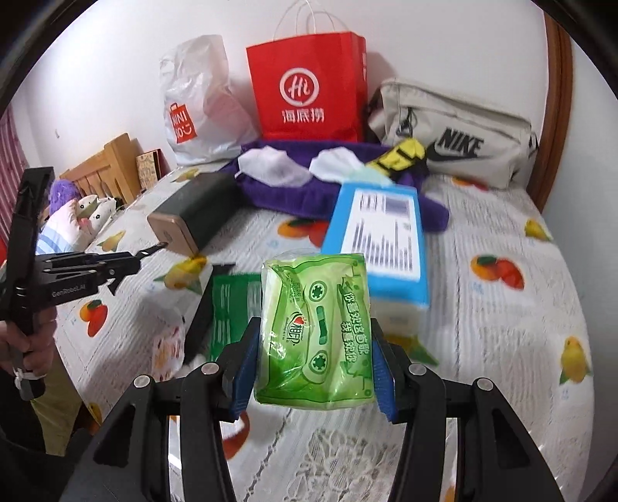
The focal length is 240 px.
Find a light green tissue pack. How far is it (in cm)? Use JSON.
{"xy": [314, 361], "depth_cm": 9.3}
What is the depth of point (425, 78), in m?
0.38
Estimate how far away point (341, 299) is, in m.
0.10
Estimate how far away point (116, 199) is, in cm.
92.1
